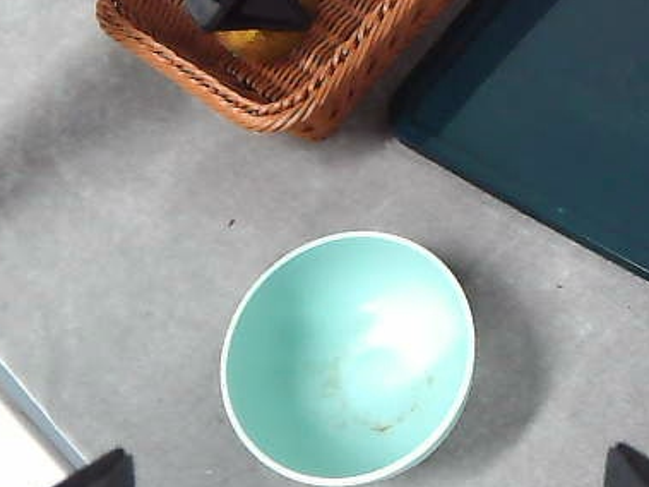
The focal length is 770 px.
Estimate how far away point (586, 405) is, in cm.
36.0
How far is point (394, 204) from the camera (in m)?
0.44
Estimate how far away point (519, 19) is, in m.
0.46
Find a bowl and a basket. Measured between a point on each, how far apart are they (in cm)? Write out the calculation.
Bowl: at (348, 359), depth ≈ 40.5 cm
Basket: at (324, 31), depth ≈ 48.9 cm
Offset across the image ≈ 20.0 cm
Depth offset = 48.9 - 40.5 = 8.4 cm
Total distance = √(offset across the image² + depth offset²) = √(20.0² + 8.4²) = 21.7 cm
